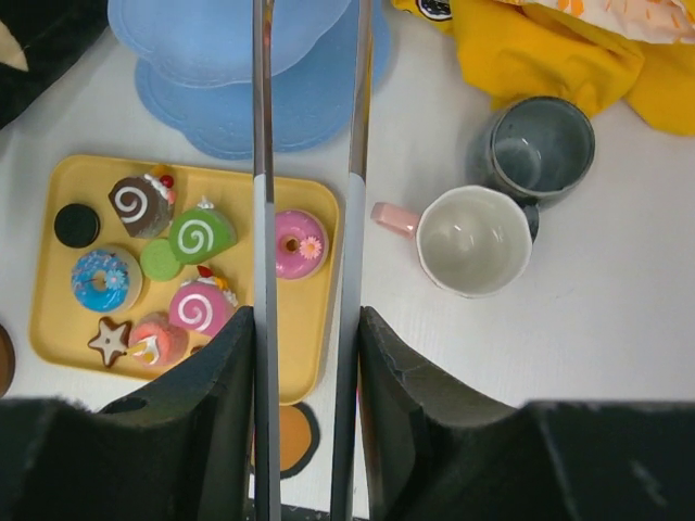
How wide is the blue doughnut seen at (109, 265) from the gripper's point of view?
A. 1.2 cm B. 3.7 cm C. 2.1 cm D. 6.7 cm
D
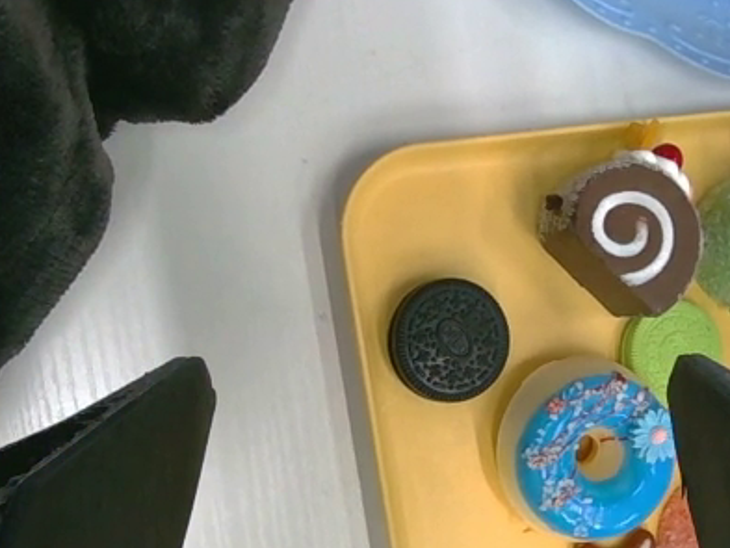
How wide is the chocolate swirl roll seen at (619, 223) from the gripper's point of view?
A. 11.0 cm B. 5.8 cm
B
